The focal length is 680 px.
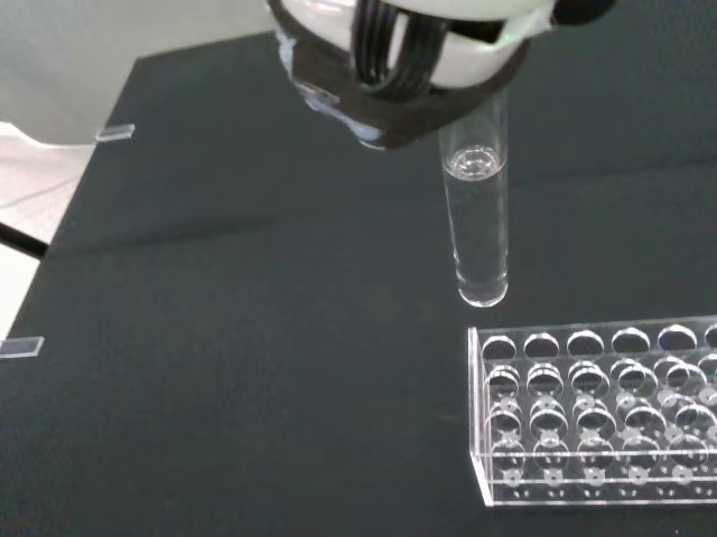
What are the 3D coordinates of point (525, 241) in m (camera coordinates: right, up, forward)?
(0.128, 0.022, 0.534)

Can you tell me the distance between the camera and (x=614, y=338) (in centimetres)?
45.8

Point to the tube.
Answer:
(477, 219)

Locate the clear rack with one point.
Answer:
[606, 414]

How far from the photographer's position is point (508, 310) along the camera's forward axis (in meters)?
0.496

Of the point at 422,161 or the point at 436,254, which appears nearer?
the point at 436,254

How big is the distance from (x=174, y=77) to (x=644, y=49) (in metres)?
0.509

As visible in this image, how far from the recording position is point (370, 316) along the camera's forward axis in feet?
1.708

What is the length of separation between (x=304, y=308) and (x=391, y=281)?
0.072 m

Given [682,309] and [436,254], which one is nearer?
[682,309]

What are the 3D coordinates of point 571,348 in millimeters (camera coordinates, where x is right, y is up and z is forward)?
(142, -54, 465)

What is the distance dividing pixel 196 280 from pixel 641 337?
0.352 meters

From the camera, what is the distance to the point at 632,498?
0.396m

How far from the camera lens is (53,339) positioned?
0.578 metres

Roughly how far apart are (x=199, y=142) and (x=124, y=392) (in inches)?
11.51

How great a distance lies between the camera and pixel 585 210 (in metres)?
0.540

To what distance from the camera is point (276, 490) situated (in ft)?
1.468

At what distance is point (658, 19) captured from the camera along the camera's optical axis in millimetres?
677

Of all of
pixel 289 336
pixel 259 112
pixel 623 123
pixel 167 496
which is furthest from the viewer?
pixel 259 112
